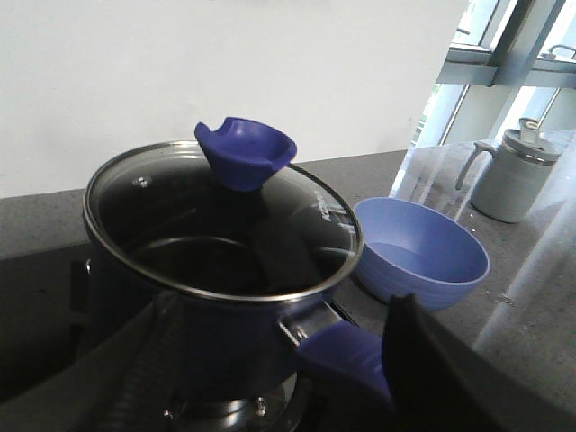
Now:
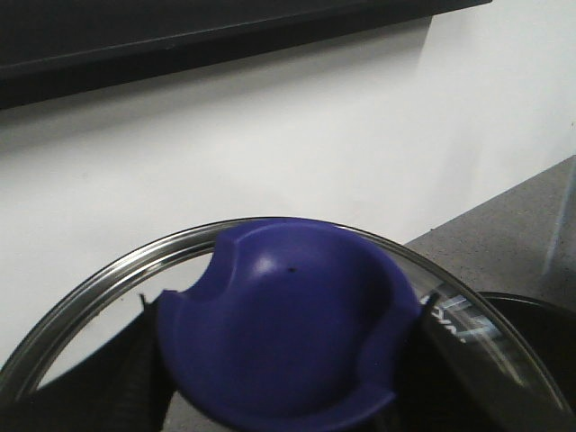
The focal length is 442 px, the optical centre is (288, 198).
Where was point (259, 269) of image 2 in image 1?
moved
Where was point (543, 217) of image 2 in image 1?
[360, 181]
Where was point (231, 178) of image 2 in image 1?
[50, 17]
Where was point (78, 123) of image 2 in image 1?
out of view
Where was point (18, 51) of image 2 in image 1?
out of view
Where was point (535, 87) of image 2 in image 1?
[380, 68]
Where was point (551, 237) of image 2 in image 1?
[359, 195]
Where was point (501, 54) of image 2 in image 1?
[354, 20]
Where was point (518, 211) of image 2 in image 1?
[343, 172]
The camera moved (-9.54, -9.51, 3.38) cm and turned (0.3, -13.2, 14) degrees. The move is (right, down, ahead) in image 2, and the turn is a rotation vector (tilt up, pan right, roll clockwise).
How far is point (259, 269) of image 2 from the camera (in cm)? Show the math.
Same point in image 1: it moved, so can't triangulate
Depth by eye ≈ 11.5 cm
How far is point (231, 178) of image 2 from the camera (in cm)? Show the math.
Same point in image 1: (50, 17)
Lens distortion: small
Without the rotation = (50, 17) rotated by (-0.3, 13.2, -14) degrees = (137, 82)
Parallax in y = 82 - 178 = -96 px
Pixels from centre = 82 - 198 = -116 px
Depth = (focal length × move down - pixels from centre × move ahead) / parallax = (442 × (-9.51) - (-116) × 3.38) / (-96) = (-4203.42 - (-392.08)) / (-96) = -3811.34 / (-96) = 39.7 cm
